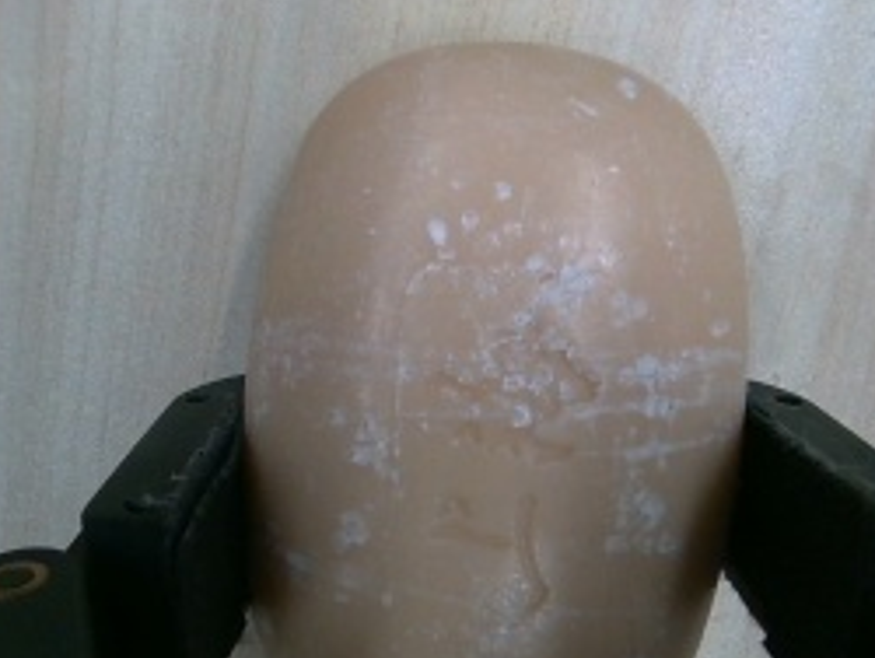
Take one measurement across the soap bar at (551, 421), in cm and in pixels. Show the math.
Real span ≈ 5.2 cm
Edge pixels: (250, 421), (740, 421)
Span in pixels = 740 - 250 = 490 px
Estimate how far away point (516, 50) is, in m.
0.08
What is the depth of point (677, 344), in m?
0.07
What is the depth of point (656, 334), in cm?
7.3
